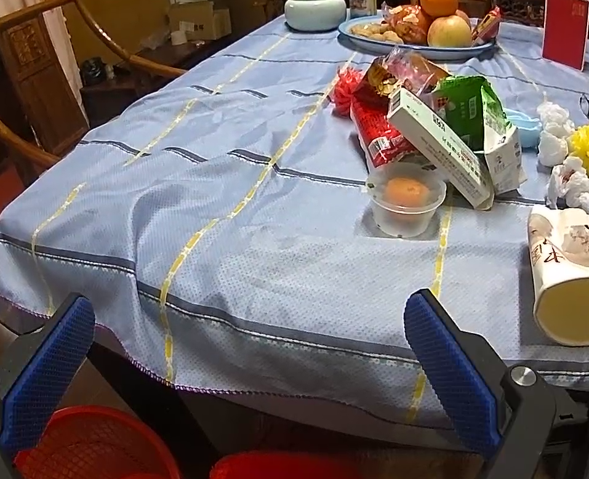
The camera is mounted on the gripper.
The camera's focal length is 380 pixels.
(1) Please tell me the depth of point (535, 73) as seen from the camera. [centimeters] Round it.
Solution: 50 cm or so.
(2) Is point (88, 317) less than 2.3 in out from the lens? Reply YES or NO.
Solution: NO
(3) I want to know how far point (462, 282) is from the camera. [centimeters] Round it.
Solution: Its depth is about 21 cm.
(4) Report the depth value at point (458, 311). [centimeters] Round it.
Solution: The camera is 19 cm from point (458, 311).
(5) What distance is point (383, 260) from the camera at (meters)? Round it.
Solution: The camera is 0.23 m from point (383, 260).
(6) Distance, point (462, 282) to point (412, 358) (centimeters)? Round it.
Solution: It's about 6 cm.
